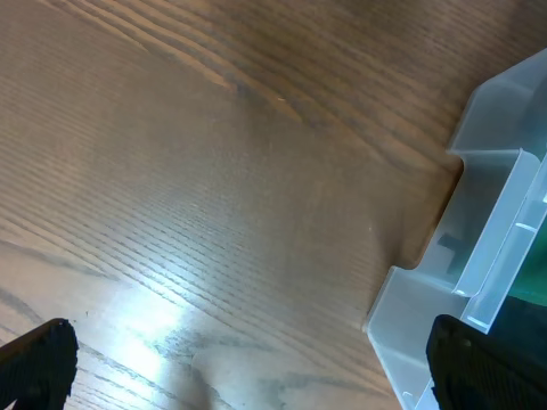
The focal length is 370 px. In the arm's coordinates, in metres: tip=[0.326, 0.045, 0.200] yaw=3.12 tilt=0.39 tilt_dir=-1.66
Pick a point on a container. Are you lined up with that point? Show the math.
Container: pixel (531, 109)
Going straight down, the gripper lands at: (234, 228)
Error right in the picture ≈ 0.196 m
Error up in the picture ≈ 0.089 m
Picture right, in the arm's axes = (cos(yaw), sin(yaw)) = (cos(3.12), sin(3.12)) = (-1.000, 0.022)
Picture up, in the arm's axes = (-sin(yaw), cos(yaw)) = (-0.022, -1.000)
Move = error right · picture right + error up · picture up = 0.196 · (-1.000, 0.022) + 0.089 · (-0.022, -1.000) = (-0.198, -0.085) m
New position = tip + move = (0.326, 0.045) + (-0.198, -0.085) = (0.128, -0.040) m
Distance to move = √((-0.198)² + (-0.085)²) = 0.215 m
Lined up (within 0.02 m)? 0.215 ≥ 0.02, so no
